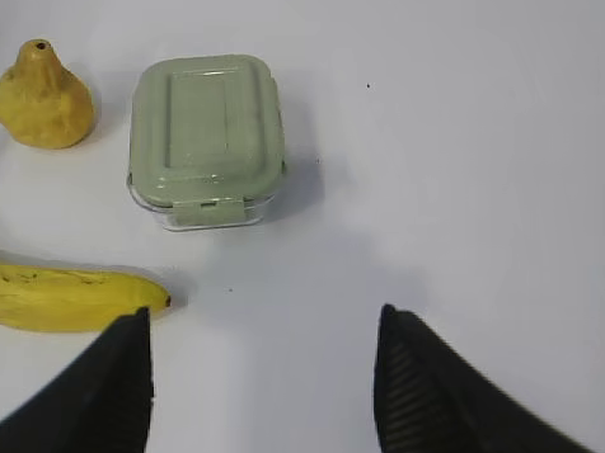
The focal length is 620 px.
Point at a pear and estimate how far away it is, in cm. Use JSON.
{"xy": [42, 104], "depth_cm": 46.7}
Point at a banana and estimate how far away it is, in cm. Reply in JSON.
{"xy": [37, 298], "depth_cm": 38.8}
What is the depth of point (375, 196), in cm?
46.3
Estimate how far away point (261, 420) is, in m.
0.372
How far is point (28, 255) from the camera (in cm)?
44.8
